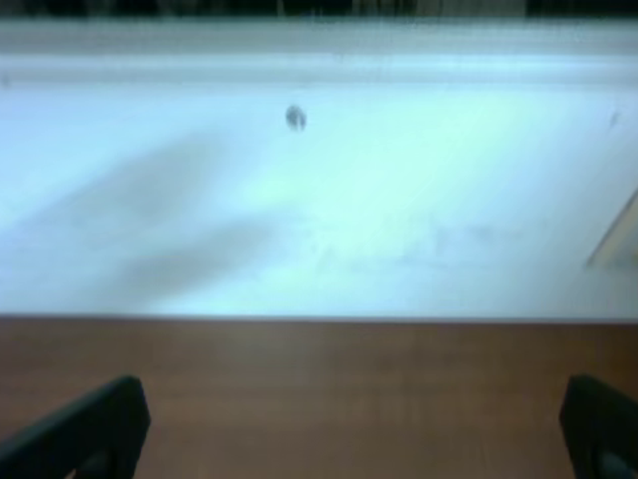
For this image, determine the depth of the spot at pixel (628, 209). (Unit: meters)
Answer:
About 0.437 m.
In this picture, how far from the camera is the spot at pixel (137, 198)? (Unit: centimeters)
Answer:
47.5 cm, roughly.
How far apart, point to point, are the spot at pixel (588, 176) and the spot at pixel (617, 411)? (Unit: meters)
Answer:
That's roughly 0.413 m.
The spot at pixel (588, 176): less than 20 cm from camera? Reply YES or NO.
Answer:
NO.
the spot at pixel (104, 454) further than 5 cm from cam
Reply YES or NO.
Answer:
YES.
